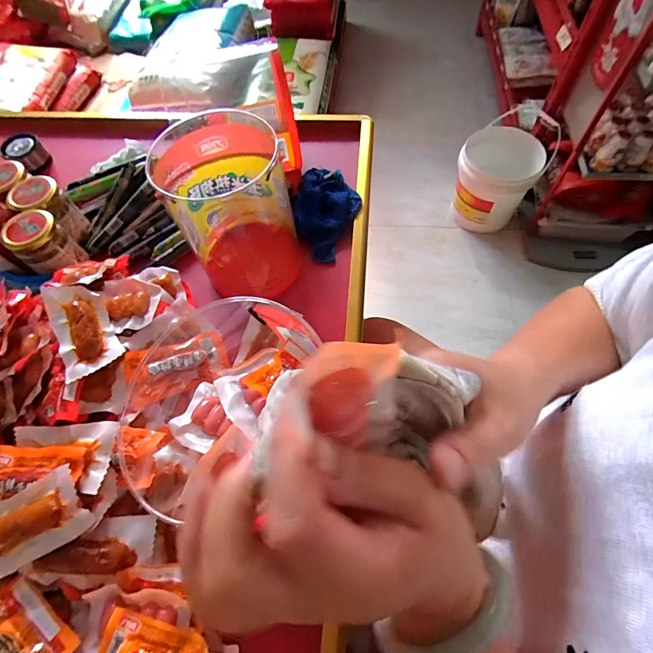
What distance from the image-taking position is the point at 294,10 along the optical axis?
1749 mm

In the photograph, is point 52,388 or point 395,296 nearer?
point 52,388

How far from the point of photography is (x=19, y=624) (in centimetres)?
30.9

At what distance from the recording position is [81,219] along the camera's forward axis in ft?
1.88

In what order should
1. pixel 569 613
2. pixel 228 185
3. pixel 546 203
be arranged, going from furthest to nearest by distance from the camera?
pixel 546 203 > pixel 228 185 > pixel 569 613

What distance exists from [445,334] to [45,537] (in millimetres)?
1158

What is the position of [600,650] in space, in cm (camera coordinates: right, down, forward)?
(13.9, 16.4, 19.0)

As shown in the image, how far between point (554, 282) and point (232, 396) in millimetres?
1306

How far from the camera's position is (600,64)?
1.04 metres

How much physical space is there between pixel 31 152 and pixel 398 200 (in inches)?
46.79

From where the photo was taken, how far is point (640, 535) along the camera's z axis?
200 millimetres

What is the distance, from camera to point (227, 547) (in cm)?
12.0

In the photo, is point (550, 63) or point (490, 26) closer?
point (550, 63)

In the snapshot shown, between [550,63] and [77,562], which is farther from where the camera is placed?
[550,63]

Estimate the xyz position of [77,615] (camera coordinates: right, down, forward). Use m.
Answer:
(-0.225, 0.261, 0.337)

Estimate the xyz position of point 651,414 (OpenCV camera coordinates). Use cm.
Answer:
(18.4, 5.0, 21.2)

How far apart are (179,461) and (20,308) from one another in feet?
0.82

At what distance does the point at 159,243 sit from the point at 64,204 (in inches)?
5.62

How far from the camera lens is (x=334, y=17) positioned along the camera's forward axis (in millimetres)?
1845

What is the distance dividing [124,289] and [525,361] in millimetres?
423

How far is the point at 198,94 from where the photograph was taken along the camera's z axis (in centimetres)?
139.7

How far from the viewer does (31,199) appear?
0.51 metres

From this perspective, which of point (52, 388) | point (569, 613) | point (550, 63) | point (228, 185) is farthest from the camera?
point (550, 63)
